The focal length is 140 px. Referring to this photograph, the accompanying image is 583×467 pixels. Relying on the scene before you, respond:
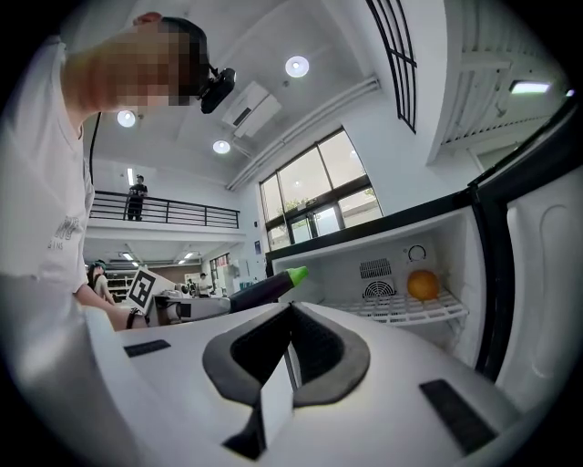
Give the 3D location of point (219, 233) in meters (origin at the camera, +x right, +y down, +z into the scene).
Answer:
(-2.467, -0.004, 4.401)

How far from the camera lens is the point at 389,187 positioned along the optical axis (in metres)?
2.286

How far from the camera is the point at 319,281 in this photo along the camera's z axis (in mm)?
436

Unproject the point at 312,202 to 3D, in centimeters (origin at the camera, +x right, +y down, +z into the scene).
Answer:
(55.9, -86.0, 361.7)

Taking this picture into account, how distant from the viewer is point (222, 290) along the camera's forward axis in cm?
464.3

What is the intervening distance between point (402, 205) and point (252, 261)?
4354mm

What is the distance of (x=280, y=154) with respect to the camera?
3982 millimetres

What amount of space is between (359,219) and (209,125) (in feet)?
15.759

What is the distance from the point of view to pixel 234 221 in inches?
195.02

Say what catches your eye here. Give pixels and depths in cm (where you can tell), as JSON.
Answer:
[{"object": "eggplant", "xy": [265, 289], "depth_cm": 18.4}, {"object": "orange", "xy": [421, 285]}]

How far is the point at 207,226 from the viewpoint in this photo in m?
4.044

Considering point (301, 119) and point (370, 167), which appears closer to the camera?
point (370, 167)

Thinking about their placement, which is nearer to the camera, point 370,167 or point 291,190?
point 370,167

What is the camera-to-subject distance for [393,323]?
183 mm

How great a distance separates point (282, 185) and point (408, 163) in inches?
135.61

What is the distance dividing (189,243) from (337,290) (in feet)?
16.986

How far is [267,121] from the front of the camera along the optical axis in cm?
339.5

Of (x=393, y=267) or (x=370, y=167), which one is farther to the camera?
(x=370, y=167)
